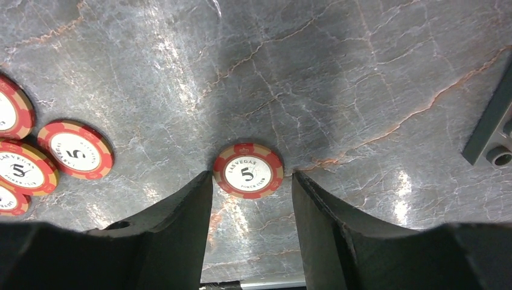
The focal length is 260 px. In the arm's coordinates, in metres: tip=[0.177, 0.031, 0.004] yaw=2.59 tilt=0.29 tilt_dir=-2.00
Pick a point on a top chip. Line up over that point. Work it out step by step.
Top chip: at (16, 110)
Going straight down, the gripper lands at: (251, 175)
Gap right in the image ≈ -0.116 m
Gap up in the image ≈ 0.040 m
Image right, in the arm's axes = (cos(yaw), sin(yaw)) = (cos(2.59), sin(2.59)) = (-0.852, 0.524)
Image up, in the arm's axes = (-sin(yaw), cos(yaw)) = (-0.524, -0.852)
Move = gap right × image right + gap up × image up = -0.116 × (-0.852, 0.524) + 0.040 × (-0.524, -0.852) = (0.078, -0.095) m
New position = tip + move = (0.177, 0.031) + (0.078, -0.095) = (0.255, -0.064) m
Distance to move = √(0.078² + (-0.095)²) = 0.123 m
Lined up before moving (within 0.02 m)? 0.123 ≥ 0.02, so no
